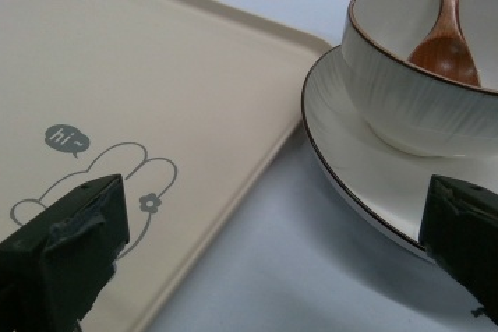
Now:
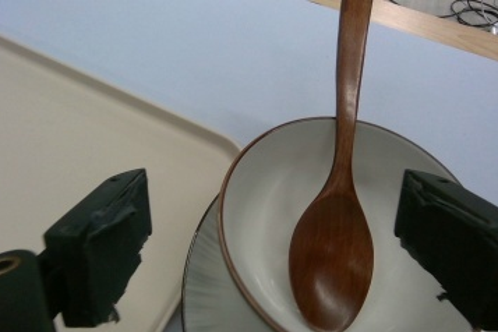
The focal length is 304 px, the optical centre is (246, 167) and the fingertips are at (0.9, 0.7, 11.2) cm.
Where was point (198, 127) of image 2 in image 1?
[286, 29]
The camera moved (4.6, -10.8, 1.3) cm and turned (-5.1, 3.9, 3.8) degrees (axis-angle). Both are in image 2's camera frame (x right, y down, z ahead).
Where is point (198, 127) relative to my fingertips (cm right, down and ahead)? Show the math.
Same point in image 1: (286, 29)
Lens distortion: small
Corrected for the turn = (286, 29) rotated by (5.1, -3.9, -3.8) degrees = (256, -6)
Shift in y = -6 - 127 = -133 px
Pixels from centre = -6 - 167 = -173 px
Depth = (focal length * move down - pixels from centre * move ahead) / shift = (304 * (-10.8) - (-173) * 1.3) / (-133) = (-3283.2 - (-224.9)) / (-133) = -3058.3 / (-133) = 23.0 cm
Right of the camera = (x - centre x) * depth / focal length = (198 - 246) * 23.0 / 304 = -3.6 cm
Down from the camera = (y - centre y) * depth / focal length = (127 - 167) * 23.0 / 304 = -3.0 cm
From the fingertips = (right, down, depth) - fingertips = (-3.6, -3.0, 23.0) - (0.9, 0.7, 11.2) = (-4.5, -3.7, 11.8) cm
Between the fingers? no
